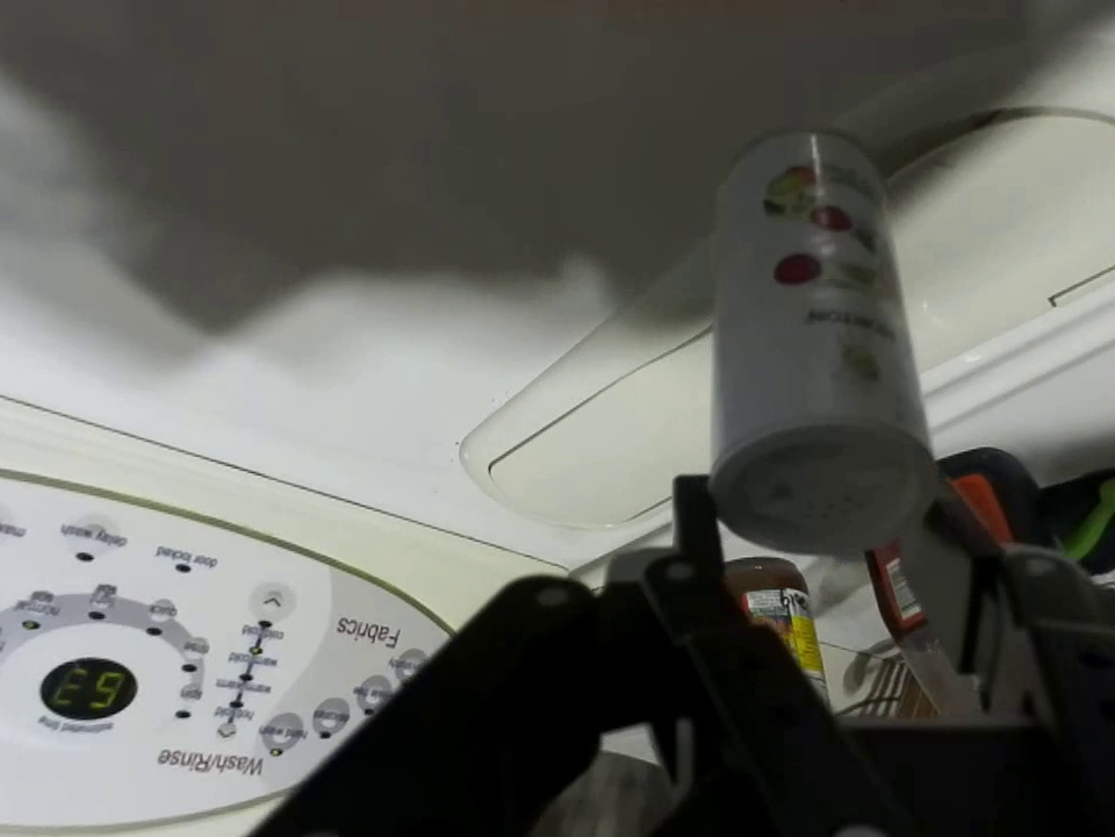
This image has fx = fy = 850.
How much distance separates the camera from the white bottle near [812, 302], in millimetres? 159 mm
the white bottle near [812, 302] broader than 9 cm no
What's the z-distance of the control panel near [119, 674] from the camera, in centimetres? 35.4 cm
